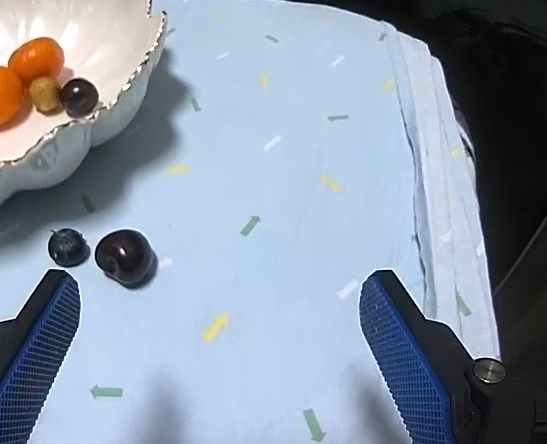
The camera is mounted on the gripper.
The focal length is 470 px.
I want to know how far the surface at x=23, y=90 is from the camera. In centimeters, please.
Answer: 28.7 centimeters
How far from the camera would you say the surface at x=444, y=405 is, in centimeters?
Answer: 7.7 centimeters
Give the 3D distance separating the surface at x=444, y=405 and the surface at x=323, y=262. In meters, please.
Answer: 0.162 meters
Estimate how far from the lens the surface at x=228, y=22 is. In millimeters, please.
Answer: 404 millimeters
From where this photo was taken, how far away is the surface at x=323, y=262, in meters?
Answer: 0.239 meters
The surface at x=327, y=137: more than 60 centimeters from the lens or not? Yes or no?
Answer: no
